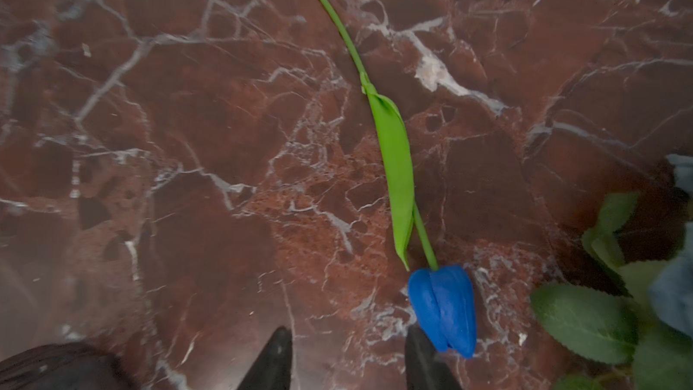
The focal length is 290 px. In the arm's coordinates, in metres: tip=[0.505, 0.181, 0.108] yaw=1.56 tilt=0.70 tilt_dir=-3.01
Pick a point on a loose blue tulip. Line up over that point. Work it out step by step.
Loose blue tulip: at (443, 306)
Spot straight below the gripper: (365, 294)
Offset right in the picture: about 0.042 m
Offset up in the picture: about -0.001 m
Picture right, in the arm's axes = (cos(yaw), sin(yaw)) = (cos(1.56), sin(1.56)) = (0.011, 1.000)
Picture up, in the arm's axes = (-sin(yaw), cos(yaw)) = (-1.000, 0.011)
Move = offset right * picture right + offset up * picture up = 0.042 * (0.011, 1.000) + (-0.001) * (-1.000, 0.011) = (0.001, 0.042) m
Target = tip + move = (0.505, 0.181) + (0.001, 0.042) = (0.506, 0.223) m
Distance to move = sqrt(0.001^2 + 0.042^2) = 0.042 m
Lined up before the move (within 0.02 m)? 0.042 >= 0.02, so no
